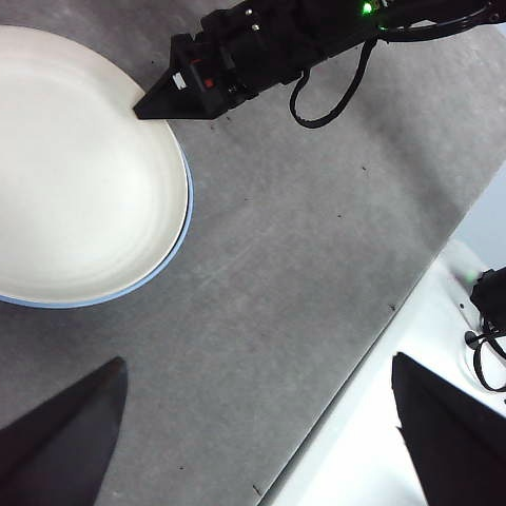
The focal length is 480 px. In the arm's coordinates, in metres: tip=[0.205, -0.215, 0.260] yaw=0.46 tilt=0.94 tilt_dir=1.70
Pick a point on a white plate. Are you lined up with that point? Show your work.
White plate: pixel (43, 158)
Where the gripper would land if lowered vertically: (116, 463)
Offset right in the picture ≈ -0.083 m
Offset up in the picture ≈ 0.190 m
Picture right, in the arm's axes = (cos(yaw), sin(yaw)) = (cos(0.46), sin(0.46)) = (0.896, 0.444)
Picture up, in the arm's axes = (-sin(yaw), cos(yaw)) = (-0.444, 0.896)
Move = offset right × picture right + offset up × picture up = -0.083 × (0.896, 0.444) + 0.190 × (-0.444, 0.896) = (-0.159, 0.133) m
Target = tip + move = (0.205, -0.215) + (-0.159, 0.133) = (0.046, -0.082) m
Length of the move = √((-0.159)² + 0.133²) = 0.207 m
Lined up (within 0.02 m)? 0.207 ≥ 0.02, so no
